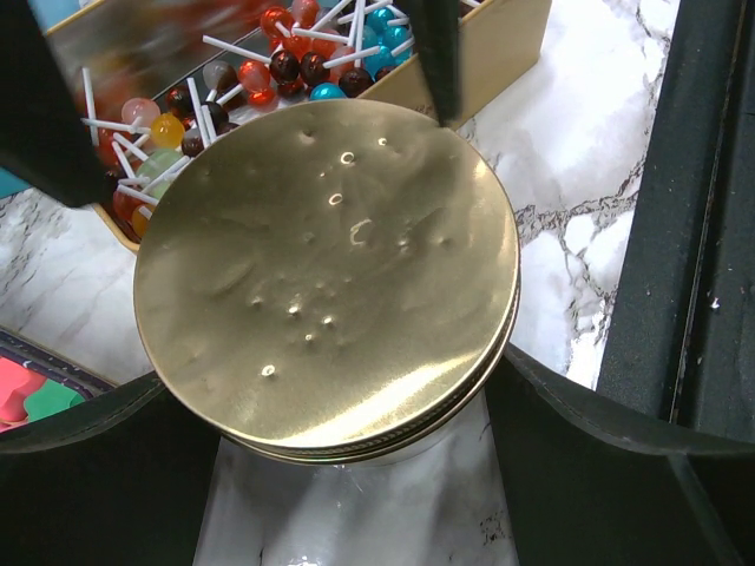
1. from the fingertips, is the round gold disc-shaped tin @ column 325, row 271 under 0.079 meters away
yes
